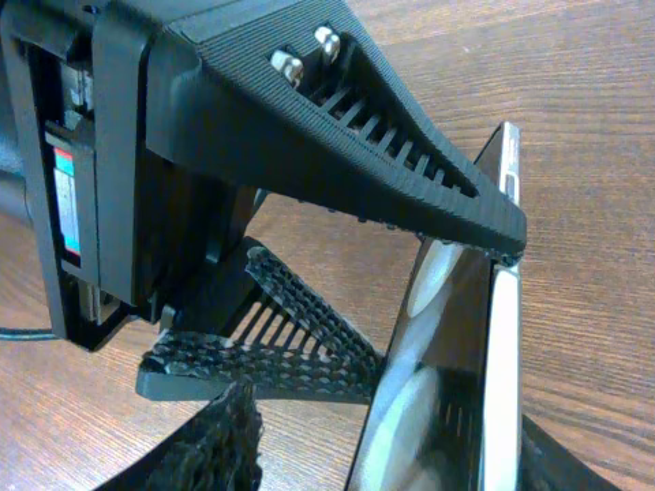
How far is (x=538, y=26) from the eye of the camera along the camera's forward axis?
0.28m

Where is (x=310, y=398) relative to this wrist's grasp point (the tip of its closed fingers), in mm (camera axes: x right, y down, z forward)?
(-13, 14, 47)

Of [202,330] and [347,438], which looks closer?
[202,330]

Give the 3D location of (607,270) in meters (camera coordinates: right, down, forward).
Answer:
(0.131, 0.012, 0.196)

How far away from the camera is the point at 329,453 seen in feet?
0.76

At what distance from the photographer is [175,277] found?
0.14m

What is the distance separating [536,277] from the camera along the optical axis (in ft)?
0.70

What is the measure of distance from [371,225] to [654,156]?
159 millimetres

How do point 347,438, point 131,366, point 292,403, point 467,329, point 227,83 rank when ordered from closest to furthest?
point 227,83 < point 467,329 < point 347,438 < point 292,403 < point 131,366

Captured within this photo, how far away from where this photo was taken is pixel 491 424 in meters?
0.07

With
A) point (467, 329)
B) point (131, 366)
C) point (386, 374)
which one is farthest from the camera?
point (131, 366)

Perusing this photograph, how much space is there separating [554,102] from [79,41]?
254 mm

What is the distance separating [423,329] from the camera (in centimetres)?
12.4

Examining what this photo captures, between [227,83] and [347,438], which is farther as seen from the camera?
[347,438]

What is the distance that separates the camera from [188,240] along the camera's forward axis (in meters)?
0.14

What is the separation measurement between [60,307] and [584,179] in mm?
233

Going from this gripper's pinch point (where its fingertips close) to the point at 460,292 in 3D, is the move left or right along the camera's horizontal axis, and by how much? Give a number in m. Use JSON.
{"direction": "right", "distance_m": 0.025}

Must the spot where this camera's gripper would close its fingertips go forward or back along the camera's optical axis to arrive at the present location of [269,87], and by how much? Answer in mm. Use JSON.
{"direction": "back", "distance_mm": 22}

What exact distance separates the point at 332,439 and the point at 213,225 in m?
0.14

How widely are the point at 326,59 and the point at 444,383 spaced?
2.91 inches

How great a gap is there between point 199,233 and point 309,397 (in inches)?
2.50

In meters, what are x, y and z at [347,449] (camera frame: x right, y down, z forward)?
(0.011, 0.105, 0.227)

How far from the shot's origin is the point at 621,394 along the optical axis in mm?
173

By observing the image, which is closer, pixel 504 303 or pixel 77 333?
pixel 504 303

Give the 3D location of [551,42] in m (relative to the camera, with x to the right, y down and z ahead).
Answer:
(0.144, -0.130, 0.271)

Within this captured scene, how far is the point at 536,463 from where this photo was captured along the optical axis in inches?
2.34

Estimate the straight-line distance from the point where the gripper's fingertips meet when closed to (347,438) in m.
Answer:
0.15
